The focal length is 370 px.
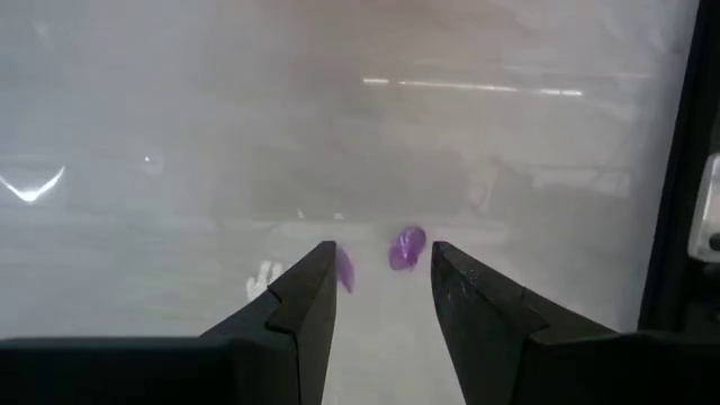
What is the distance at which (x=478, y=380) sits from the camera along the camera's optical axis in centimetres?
7.8

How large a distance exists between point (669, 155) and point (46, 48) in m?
0.295

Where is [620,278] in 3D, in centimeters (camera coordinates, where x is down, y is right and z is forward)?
(4.0, 13.7, 18.9)

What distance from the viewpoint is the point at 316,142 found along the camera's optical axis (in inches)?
6.75

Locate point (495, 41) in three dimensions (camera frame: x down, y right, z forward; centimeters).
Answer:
(-7.3, 6.2, 16.5)

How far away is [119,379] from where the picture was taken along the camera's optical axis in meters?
0.034

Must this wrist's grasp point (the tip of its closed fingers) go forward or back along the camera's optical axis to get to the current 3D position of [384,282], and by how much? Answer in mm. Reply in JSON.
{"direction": "forward", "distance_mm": 76}

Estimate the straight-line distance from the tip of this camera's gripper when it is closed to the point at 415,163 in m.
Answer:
0.077

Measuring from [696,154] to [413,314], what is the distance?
0.152 metres

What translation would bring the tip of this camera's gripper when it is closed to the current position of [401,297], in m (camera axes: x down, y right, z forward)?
(0.031, 0.011, 0.077)

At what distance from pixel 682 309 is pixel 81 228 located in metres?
0.297

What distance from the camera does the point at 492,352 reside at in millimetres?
72

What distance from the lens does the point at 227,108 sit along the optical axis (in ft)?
0.550

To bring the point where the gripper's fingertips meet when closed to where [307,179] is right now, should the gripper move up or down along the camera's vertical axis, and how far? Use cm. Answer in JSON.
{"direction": "up", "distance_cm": 2.9}

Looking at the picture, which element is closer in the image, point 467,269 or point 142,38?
point 467,269

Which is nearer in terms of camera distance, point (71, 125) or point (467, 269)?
point (467, 269)

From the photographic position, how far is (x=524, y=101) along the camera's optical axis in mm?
170

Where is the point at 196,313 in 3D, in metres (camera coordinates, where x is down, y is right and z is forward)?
(0.057, -0.083, 0.186)

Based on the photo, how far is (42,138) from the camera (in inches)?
6.63

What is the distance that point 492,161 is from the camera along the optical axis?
6.89 inches

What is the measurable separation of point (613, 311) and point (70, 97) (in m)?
0.289

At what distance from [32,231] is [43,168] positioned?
0.032 metres

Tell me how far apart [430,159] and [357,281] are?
71 millimetres

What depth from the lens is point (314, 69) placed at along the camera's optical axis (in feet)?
0.543
